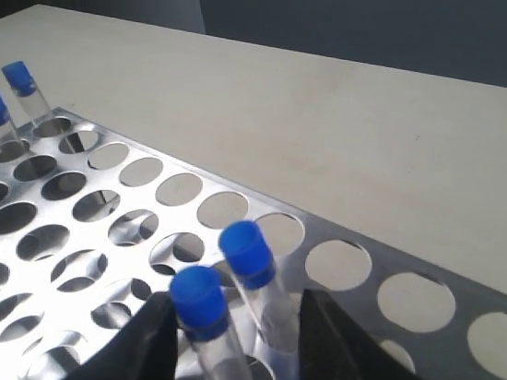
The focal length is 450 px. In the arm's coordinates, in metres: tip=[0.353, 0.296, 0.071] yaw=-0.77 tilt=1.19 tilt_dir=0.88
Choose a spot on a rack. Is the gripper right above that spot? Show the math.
Rack: pixel (374, 278)
Spot straight below the gripper: (249, 355)
Offset right in the picture ~ 0.041 m
Offset up in the picture ~ 0.023 m
Picture right, in the arm's axes = (cos(yaw), sin(yaw)) = (cos(-0.77), sin(-0.77)) = (0.718, -0.696)
Picture up, in the arm's axes = (-sin(yaw), cos(yaw)) = (0.696, 0.718)
Move = offset right * picture right + offset up * picture up = 0.041 * (0.718, -0.696) + 0.023 * (0.696, 0.718) = (0.045, -0.012) m
Target = tip + move = (0.353, 0.296) + (0.045, -0.012) = (0.398, 0.284) m
Length of the move = sqrt(0.045**2 + (-0.012)**2) = 0.047 m
Lined up (within 0.02 m)? 0.047 >= 0.02, so no
